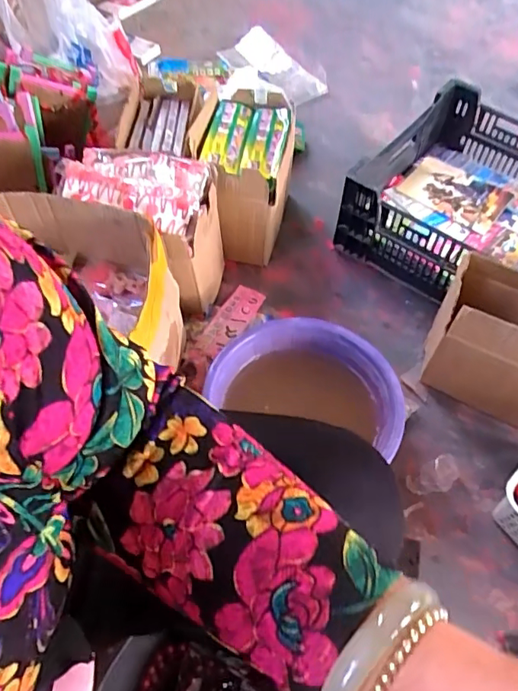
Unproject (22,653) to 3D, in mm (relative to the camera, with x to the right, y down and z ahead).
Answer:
(-107, 139, 237)

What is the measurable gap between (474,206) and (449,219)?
0.201ft

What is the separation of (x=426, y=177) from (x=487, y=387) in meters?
0.500

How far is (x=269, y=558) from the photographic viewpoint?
0.812 feet

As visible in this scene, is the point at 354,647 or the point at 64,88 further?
the point at 64,88

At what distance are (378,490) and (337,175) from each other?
37.56 inches

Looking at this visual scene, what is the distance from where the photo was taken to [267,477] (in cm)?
28.3

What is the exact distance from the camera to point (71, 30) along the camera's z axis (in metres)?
1.332

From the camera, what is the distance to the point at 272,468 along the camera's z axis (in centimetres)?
29.1

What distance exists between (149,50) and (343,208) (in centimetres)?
96.4

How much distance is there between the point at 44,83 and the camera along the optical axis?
106.2 centimetres

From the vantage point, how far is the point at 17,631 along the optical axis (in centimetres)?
23.0

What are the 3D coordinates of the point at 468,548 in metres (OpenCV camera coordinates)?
(0.300, 0.290, 0.748)

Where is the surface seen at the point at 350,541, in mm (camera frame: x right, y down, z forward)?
(45, 95, 256)

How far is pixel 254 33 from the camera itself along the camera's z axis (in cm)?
143.7

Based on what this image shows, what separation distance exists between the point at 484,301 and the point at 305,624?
70.8cm

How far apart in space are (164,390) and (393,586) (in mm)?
163

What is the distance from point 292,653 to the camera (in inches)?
9.38

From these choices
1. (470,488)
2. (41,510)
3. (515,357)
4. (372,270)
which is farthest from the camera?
(372,270)

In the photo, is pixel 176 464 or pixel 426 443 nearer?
pixel 176 464

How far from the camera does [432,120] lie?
107.3cm

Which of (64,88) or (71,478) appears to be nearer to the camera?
(71,478)

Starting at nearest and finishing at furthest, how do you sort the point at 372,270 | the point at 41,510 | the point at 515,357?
the point at 41,510
the point at 515,357
the point at 372,270
